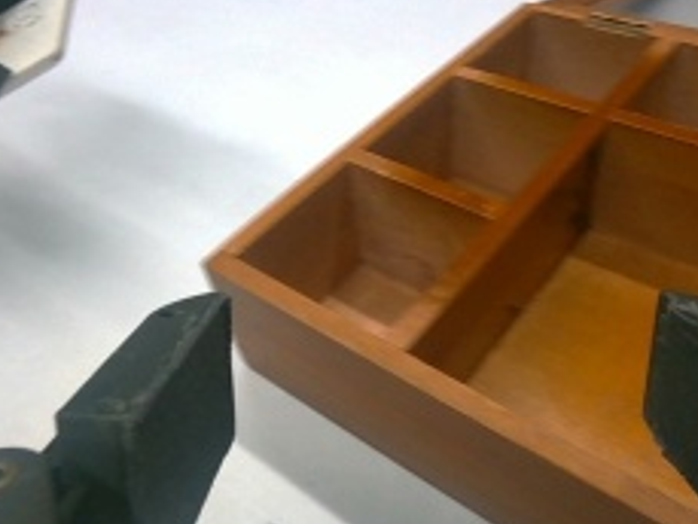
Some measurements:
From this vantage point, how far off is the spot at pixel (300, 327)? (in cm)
18.0
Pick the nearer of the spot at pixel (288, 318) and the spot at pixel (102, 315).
spot at pixel (288, 318)
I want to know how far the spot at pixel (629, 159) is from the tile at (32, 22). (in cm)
23.1
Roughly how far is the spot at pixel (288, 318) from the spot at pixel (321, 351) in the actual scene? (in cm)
1.3
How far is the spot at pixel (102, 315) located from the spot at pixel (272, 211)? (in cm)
9.5
